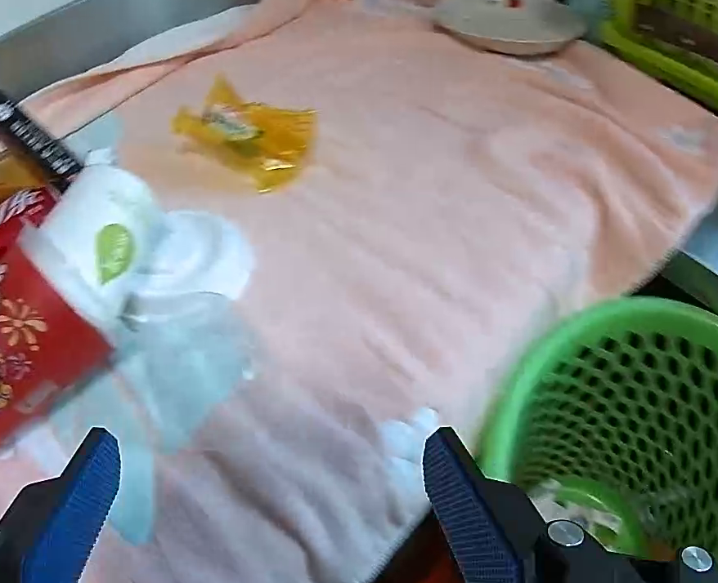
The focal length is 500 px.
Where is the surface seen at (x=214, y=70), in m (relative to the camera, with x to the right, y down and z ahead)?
(-0.147, -0.240, 0.488)

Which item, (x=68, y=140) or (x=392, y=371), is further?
(x=68, y=140)

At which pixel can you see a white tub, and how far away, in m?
[106,240], 0.217 m

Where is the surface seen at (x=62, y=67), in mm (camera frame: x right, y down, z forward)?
(-312, -253, 441)

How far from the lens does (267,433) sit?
218 millimetres

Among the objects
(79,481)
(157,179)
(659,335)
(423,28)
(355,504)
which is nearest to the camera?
(79,481)

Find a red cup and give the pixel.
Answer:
(8,354)

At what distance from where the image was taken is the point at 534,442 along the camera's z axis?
1.232ft

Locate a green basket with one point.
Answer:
(670, 477)

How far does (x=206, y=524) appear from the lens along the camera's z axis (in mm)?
190

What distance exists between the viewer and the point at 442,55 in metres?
0.484

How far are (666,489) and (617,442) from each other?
0.074 m

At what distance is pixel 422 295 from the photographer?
0.271m

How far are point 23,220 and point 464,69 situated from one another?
411 mm

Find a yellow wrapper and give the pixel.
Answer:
[245,134]

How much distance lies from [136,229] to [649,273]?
1.076 ft

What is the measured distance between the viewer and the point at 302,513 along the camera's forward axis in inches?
7.64

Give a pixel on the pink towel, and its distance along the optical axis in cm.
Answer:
(433, 207), 31.9 cm

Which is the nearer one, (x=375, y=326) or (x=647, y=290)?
(x=375, y=326)

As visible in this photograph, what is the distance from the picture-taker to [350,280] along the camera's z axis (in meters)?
0.280

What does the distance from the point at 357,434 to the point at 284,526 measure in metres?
0.052

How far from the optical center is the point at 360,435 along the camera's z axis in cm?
21.8

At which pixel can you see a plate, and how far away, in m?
(511, 24), 0.531 m
